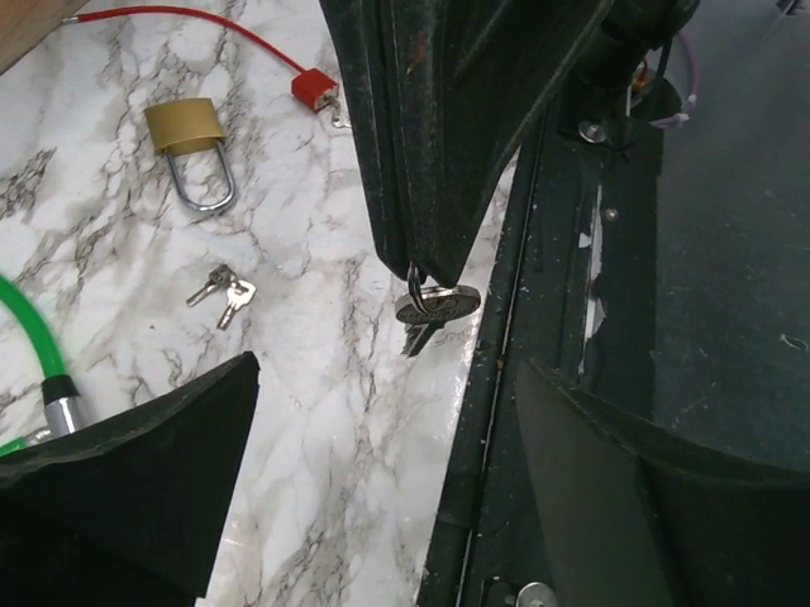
Input: Measure how far the brass padlock is from the gripper's fingertips.
1) 14.3 in 2) 27.8 in
Output: 1)
Input: Looking at the image, how far left or right of the fingertips is the small metal key seen at x=223, y=277?
1) right: 5.3 in 2) left: 5.3 in
Output: 2)
